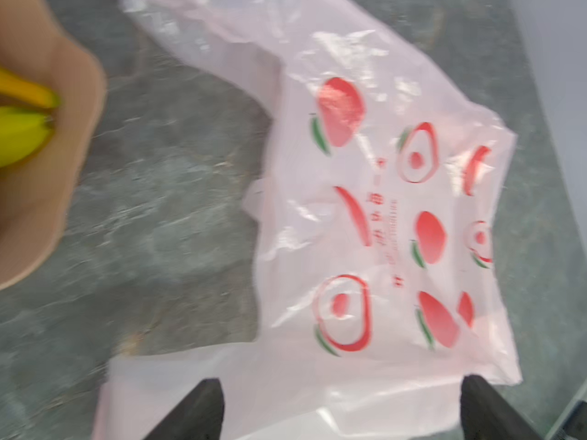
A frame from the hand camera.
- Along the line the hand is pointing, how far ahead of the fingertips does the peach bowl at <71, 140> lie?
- 12.3cm
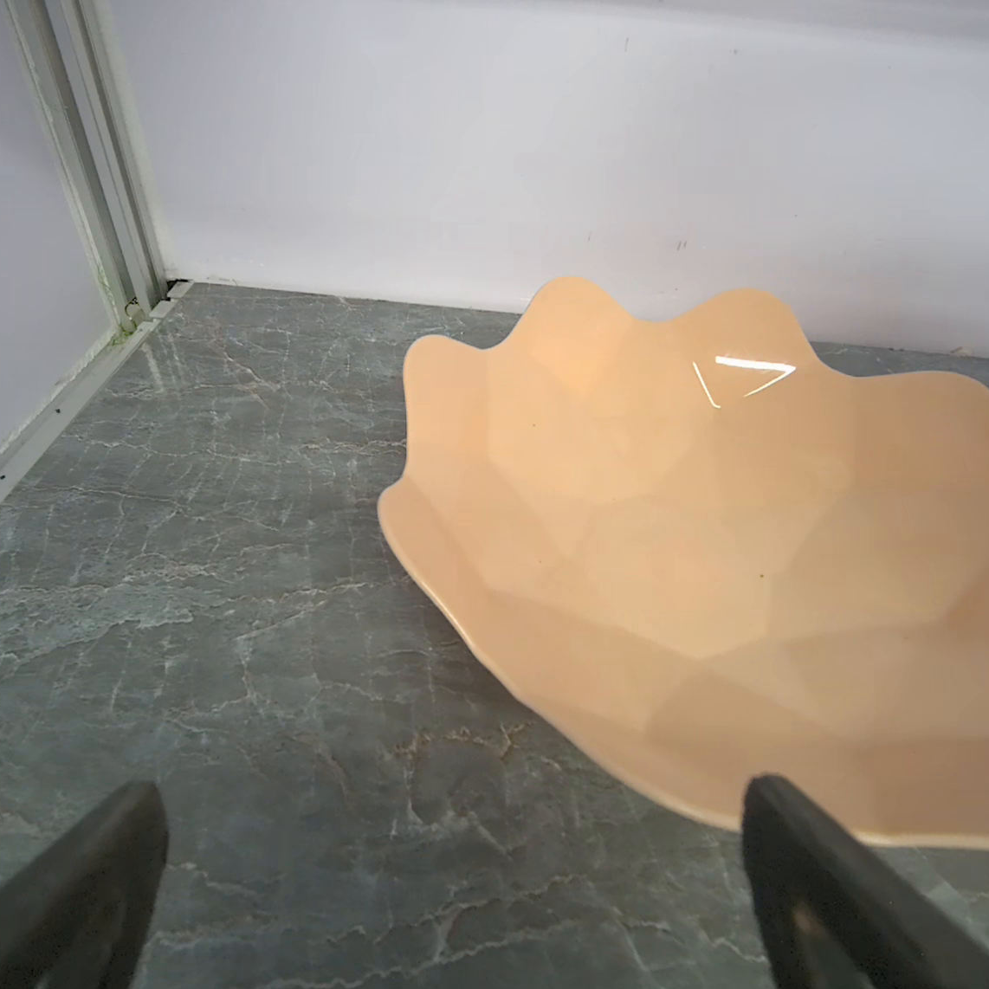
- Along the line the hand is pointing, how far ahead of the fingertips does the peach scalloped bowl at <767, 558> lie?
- 15.2cm
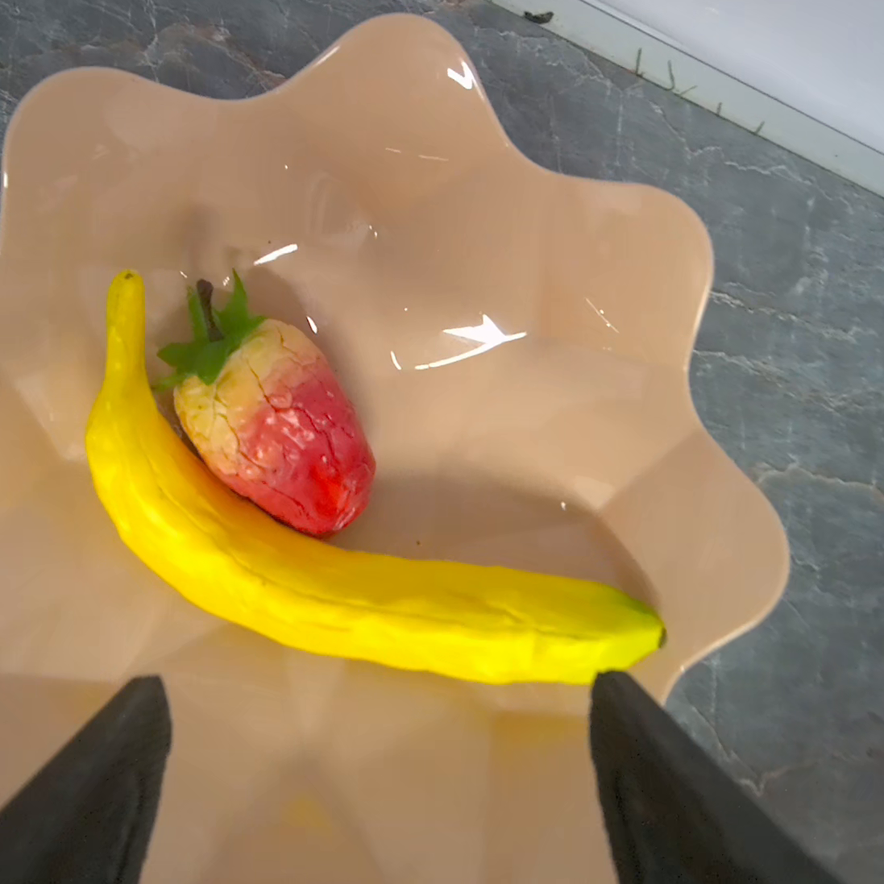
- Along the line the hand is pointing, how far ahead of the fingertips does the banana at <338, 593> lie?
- 6.8cm
